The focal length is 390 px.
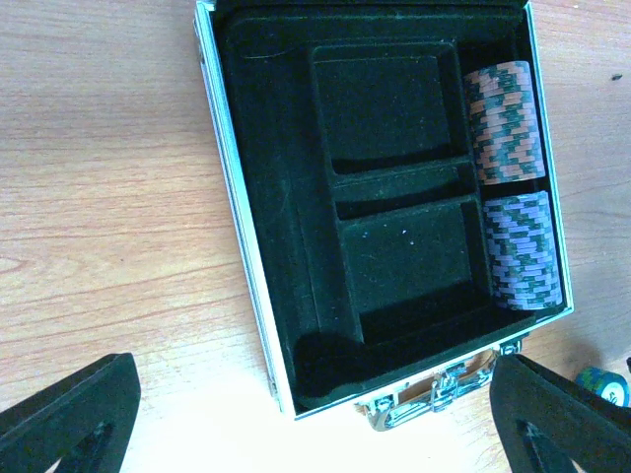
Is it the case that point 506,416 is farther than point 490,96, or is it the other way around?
point 490,96

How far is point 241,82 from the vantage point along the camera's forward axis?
19.5 centimetres

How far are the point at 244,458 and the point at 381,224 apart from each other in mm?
154

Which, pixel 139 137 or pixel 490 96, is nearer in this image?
pixel 139 137

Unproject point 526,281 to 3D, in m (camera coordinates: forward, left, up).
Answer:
(0.229, -0.129, -0.025)

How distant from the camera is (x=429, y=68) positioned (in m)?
0.242

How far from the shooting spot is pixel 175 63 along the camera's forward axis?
0.198 m

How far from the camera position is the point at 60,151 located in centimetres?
18.0

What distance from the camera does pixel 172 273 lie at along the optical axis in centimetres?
19.8

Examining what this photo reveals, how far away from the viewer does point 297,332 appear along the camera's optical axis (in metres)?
0.211

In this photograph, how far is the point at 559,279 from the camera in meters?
0.251

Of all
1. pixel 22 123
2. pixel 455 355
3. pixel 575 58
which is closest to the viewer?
pixel 22 123

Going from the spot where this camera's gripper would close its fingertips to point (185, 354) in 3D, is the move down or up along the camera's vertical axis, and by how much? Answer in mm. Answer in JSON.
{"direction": "down", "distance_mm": 26}

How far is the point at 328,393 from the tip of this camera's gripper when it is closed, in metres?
0.103

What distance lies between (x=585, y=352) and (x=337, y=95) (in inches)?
11.28

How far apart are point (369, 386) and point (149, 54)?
20.2cm

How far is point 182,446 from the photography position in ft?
0.658

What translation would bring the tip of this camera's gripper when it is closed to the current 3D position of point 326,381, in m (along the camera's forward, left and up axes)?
(0.101, -0.007, -0.039)

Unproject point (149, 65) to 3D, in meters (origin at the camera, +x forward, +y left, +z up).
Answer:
(0.193, 0.082, 0.088)

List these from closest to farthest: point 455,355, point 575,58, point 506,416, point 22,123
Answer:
point 506,416
point 22,123
point 455,355
point 575,58

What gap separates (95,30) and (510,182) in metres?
0.240

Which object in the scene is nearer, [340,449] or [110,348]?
[110,348]

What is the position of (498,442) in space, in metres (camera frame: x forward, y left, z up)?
(0.278, -0.136, -0.149)

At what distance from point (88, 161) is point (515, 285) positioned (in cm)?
24.5

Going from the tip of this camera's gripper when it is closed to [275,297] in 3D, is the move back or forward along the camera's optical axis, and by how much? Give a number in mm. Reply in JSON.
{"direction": "forward", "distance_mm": 93}

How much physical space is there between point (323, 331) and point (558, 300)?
0.145 m

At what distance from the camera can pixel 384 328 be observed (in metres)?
0.228
